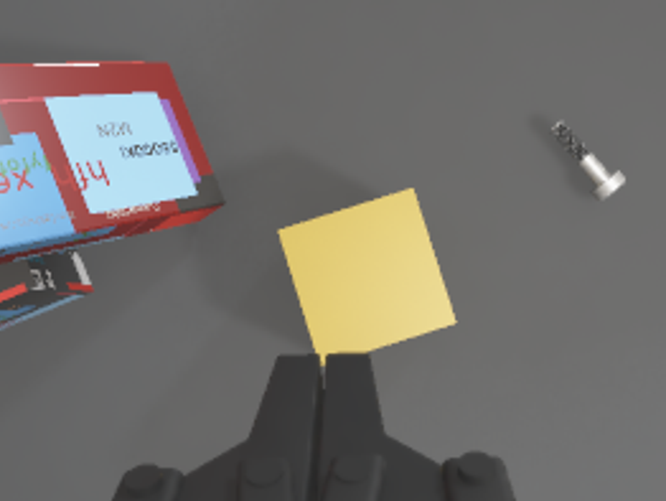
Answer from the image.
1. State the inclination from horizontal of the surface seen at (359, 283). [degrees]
0 deg
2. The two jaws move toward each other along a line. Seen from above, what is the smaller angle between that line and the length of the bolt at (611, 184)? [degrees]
52 deg
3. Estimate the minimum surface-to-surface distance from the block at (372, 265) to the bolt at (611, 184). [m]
0.04 m
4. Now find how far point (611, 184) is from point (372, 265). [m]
0.07 m
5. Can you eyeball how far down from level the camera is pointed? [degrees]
85 deg
